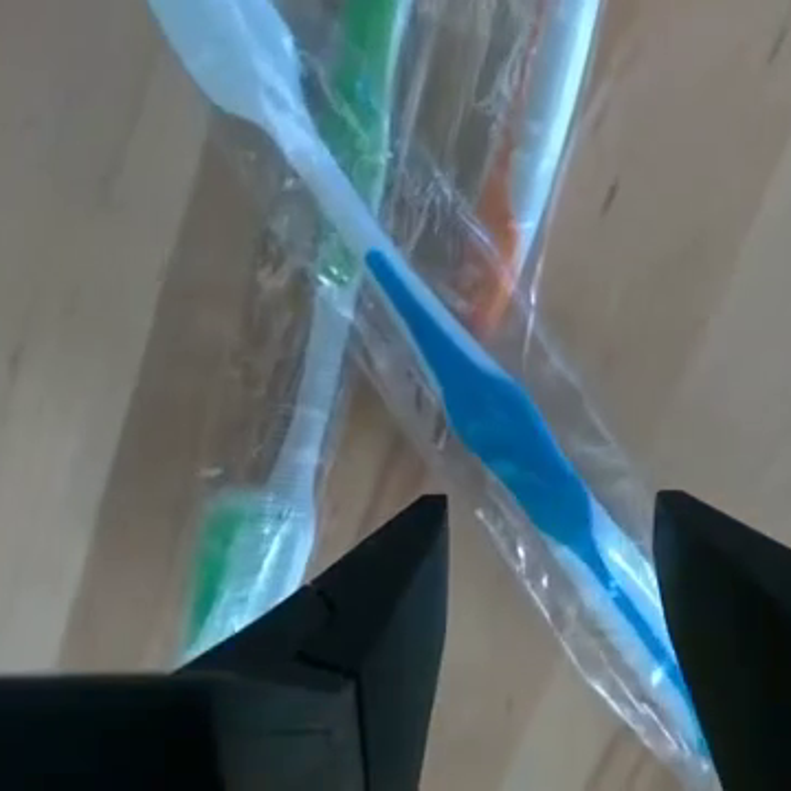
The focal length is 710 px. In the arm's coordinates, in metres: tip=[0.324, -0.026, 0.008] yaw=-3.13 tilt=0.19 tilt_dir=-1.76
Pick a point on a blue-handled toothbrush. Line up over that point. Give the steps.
Blue-handled toothbrush: at (493, 418)
Spot straight below the gripper: (555, 493)
Offset right in the picture ~ -0.011 m
Offset up in the picture ~ 0.012 m
Picture right, in the arm's axes = (cos(yaw), sin(yaw)) = (cos(-3.13), sin(-3.13)) = (-1.000, -0.012)
Picture up, in the arm's axes = (-sin(yaw), cos(yaw)) = (0.012, -1.000)
Move = offset right * picture right + offset up * picture up = -0.011 * (-1.000, -0.012) + 0.012 * (0.012, -1.000) = (0.011, -0.012) m
New position = tip + move = (0.324, -0.026) + (0.011, -0.012) = (0.335, -0.038) m
Length of the move = sqrt(0.011**2 + (-0.012)**2) = 0.016 m
Lined up to begin with (within 0.02 m)? 0.016 < 0.02, so yes
